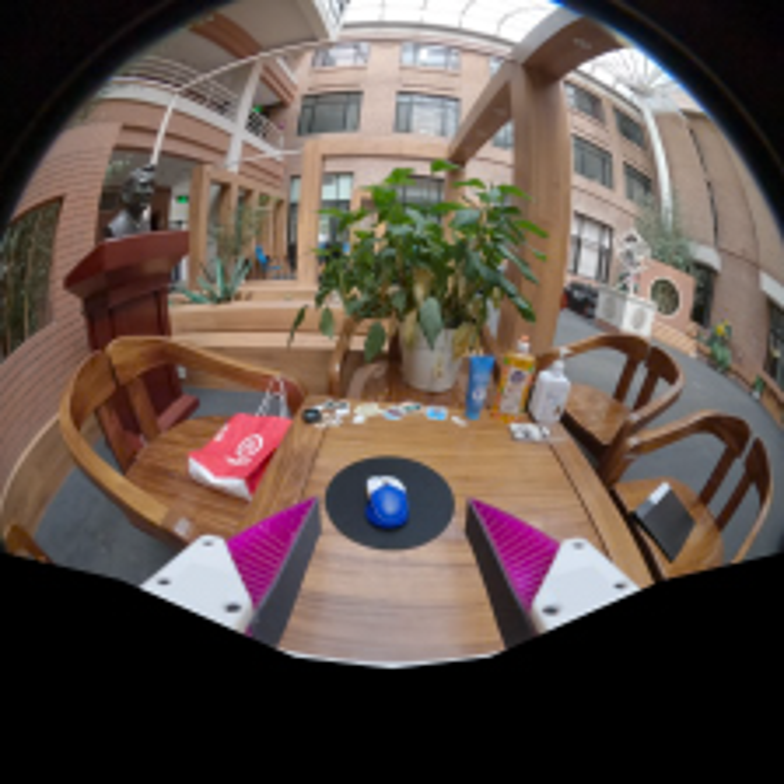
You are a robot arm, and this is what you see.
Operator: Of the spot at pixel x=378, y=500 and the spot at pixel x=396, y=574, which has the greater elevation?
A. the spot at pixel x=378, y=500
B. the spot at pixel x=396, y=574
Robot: A
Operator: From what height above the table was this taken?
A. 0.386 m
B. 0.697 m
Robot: A
